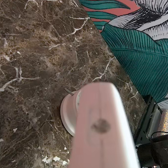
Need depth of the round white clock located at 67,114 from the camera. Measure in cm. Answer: Roughly 37.8 cm from the viewpoint.
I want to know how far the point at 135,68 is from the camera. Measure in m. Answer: Its depth is about 0.710 m.
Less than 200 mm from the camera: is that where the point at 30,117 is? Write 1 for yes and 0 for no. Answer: 0
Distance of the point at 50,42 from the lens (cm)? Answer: About 46.5 cm from the camera.
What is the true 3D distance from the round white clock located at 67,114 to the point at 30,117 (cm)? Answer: ~7.8 cm
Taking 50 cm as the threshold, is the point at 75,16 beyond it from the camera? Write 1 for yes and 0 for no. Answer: 1
